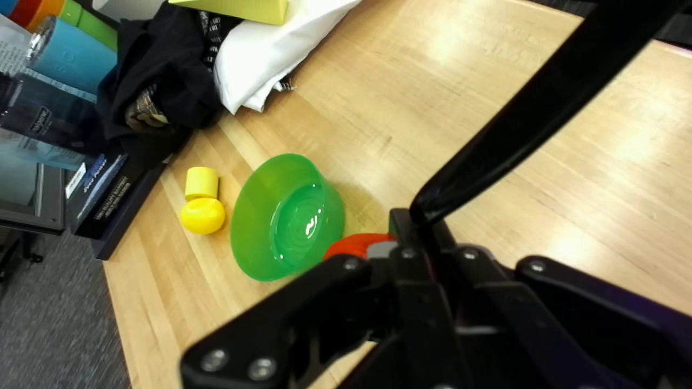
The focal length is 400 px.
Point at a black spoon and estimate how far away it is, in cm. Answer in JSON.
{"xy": [534, 108], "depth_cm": 9.6}
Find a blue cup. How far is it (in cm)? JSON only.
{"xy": [78, 56], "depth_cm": 57.6}
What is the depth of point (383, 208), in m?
0.354
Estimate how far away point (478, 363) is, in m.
0.084
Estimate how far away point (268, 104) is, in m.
0.498
